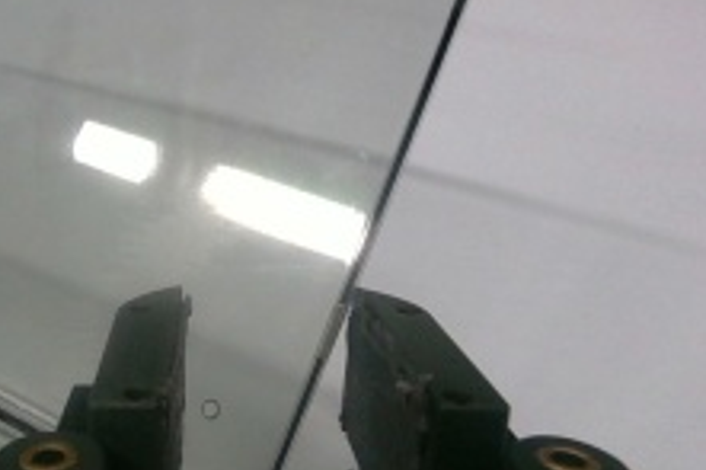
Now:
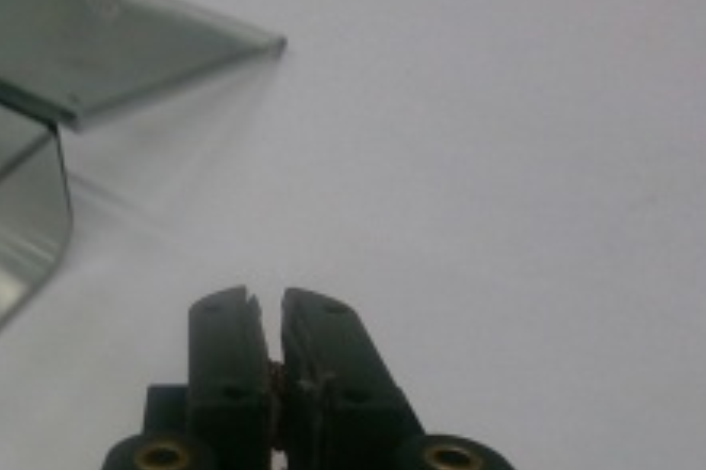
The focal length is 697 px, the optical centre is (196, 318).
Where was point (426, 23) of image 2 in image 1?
[642, 190]
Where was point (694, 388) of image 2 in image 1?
out of view
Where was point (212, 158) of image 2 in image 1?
hidden
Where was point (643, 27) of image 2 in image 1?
out of view
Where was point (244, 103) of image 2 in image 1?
hidden
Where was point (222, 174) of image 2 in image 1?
out of view
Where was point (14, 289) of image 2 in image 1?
out of view
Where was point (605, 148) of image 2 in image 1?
out of view
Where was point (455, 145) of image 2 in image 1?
out of view
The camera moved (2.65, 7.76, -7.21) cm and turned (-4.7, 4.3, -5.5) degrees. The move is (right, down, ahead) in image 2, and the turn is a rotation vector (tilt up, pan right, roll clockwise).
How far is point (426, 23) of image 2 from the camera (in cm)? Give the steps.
Same point in image 1: (642, 190)
Lens distortion: small
Without the rotation = (642, 190) rotated by (4.7, -4.3, 5.5) degrees = (590, 177)
Shift in x = 590 - 426 = 164 px
Pixels from centre = 590 - 196 = 394 px
Depth = (focal length · move right - pixels from centre · move ahead) / shift = (697 · 2.65 - 394 · (-7.21)) / 164 = (1847.05 - (-2840.74)) / 164 = 4687.79 / 164 = 28.6 cm
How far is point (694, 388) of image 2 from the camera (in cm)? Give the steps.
Same point in image 1: out of view, so can't triangulate
Depth ≈ 18.1 cm
